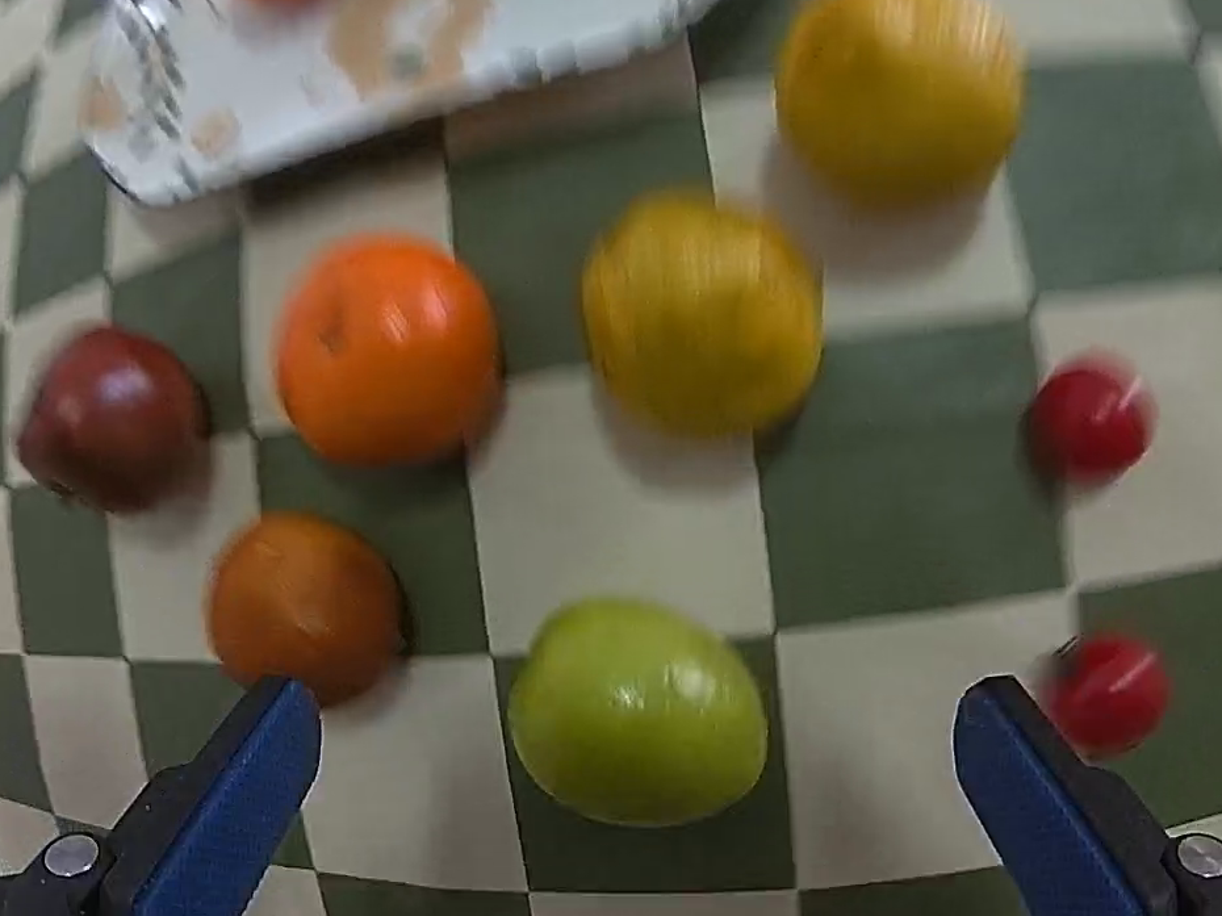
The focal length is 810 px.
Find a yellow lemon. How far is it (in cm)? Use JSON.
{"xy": [702, 306], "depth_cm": 16.2}
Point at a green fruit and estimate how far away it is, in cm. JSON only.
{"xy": [636, 715], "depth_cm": 16.8}
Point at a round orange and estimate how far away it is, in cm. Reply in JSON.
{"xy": [388, 354], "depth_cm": 18.7}
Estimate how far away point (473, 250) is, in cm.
23.3
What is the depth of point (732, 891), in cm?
20.4
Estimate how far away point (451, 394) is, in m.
0.196
